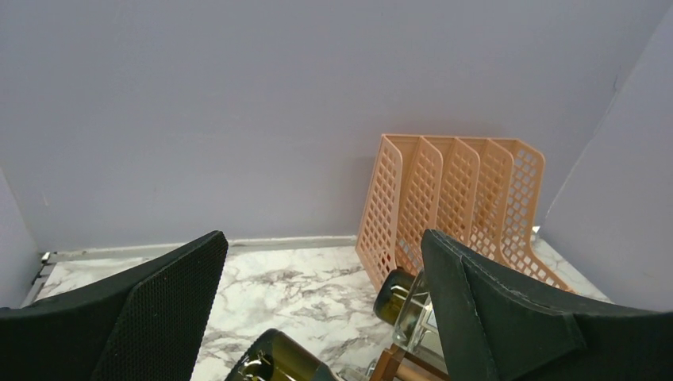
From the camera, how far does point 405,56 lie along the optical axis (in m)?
0.596

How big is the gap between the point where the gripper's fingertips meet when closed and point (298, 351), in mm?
155

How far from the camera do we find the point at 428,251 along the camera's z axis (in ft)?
0.463

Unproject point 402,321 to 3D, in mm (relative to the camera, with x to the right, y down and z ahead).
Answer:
(60, 120, 324)

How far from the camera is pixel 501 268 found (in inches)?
3.89

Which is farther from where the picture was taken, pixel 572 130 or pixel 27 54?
pixel 572 130

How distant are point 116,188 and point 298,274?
1.196 ft

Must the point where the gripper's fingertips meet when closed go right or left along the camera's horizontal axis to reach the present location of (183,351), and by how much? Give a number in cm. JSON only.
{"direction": "left", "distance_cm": 4.2}

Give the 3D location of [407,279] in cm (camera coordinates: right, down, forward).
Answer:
(8.7, 11.0, 44.2)

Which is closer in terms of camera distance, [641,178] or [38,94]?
[38,94]

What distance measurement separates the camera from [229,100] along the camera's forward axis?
0.564 m

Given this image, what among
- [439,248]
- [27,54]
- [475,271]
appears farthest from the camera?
[27,54]

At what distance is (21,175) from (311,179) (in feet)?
1.579

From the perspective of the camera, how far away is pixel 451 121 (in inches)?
27.48

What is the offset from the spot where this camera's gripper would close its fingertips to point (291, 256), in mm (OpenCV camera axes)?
(-93, 111, 566)

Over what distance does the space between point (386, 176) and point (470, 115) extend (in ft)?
0.787

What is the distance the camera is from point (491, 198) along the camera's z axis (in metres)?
0.705

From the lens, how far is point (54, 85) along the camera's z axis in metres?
0.491

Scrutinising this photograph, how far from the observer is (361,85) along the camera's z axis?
604 mm

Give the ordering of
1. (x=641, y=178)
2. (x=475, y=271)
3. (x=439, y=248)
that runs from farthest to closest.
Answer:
(x=641, y=178) → (x=439, y=248) → (x=475, y=271)

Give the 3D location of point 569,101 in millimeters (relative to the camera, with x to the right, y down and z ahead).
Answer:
(506, -204, 749)

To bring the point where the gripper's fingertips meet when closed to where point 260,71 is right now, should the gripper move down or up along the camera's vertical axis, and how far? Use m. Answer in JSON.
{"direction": "up", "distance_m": 0.216}

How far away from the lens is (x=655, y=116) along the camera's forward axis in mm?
714

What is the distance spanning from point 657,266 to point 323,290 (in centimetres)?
70.0

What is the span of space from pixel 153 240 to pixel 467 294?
715 mm

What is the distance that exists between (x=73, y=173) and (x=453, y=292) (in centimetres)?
66.9

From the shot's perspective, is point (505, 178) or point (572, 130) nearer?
point (505, 178)
